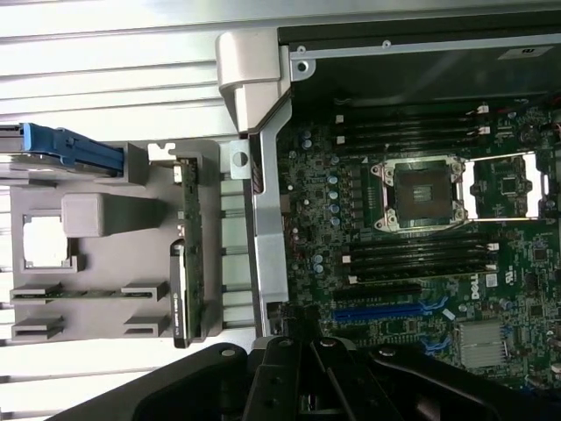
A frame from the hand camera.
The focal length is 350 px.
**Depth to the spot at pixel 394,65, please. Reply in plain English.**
Looks like 22.5 centimeters.

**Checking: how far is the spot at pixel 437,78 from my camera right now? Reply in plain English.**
The spot at pixel 437,78 sits about 28.2 centimeters away.

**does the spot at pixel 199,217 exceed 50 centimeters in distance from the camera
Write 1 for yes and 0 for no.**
0

